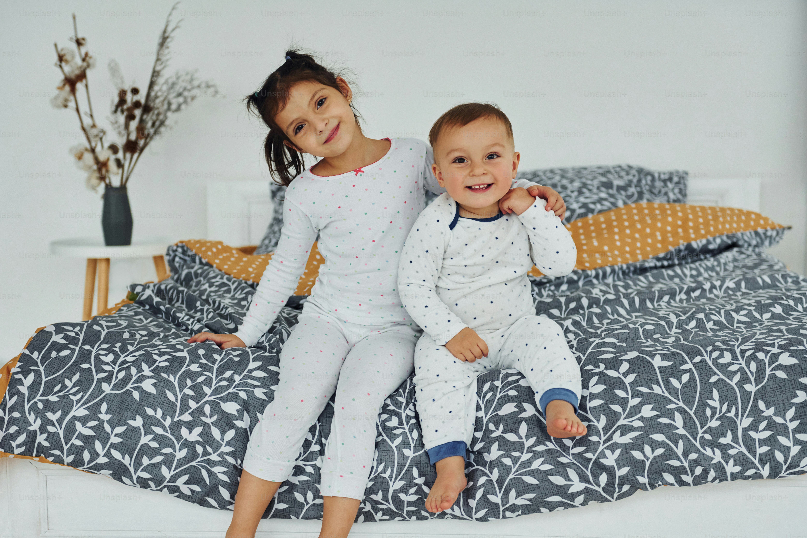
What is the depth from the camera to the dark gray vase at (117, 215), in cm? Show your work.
Opposite edges: (117, 187), (117, 245)
True size parallel to the image plane ≈ 21.5 cm
Size in the image = 245 − 187 = 58 px
Focal length ≈ 560 px
Distance = focal length × true size ÷ size in the image = 560 × 21.5 ÷ 58 = 207.6 cm
